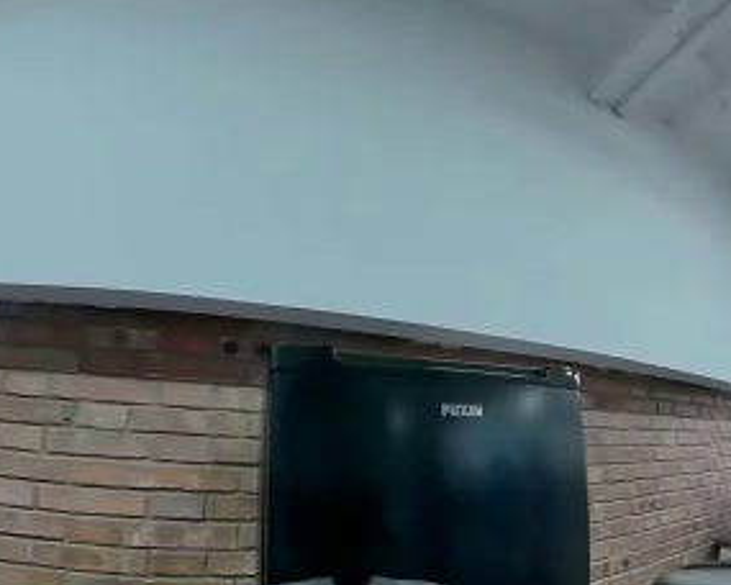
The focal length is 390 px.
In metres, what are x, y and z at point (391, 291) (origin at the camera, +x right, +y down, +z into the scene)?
(0.059, -0.004, 0.898)

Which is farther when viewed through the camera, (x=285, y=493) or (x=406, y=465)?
(x=406, y=465)

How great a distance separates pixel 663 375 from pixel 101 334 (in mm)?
1771

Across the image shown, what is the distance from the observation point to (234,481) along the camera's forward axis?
71.9cm

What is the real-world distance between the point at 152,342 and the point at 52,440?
0.306m

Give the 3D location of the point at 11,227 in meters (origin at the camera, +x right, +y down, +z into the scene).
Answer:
(-0.754, -0.184, 0.674)

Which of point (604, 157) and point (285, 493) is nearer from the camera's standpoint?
point (285, 493)

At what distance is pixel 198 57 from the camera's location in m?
1.040

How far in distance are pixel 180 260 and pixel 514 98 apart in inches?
54.55

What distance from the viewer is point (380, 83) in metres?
1.223

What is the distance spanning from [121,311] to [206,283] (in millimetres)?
241

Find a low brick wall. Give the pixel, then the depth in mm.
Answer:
(34, 442), 611 mm

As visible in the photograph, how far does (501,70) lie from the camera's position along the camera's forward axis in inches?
61.09

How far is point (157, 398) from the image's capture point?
2.439ft

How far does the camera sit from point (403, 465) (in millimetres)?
375

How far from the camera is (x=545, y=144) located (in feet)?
4.634

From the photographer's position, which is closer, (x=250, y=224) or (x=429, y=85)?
(x=250, y=224)

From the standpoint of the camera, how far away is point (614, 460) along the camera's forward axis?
108.5 centimetres
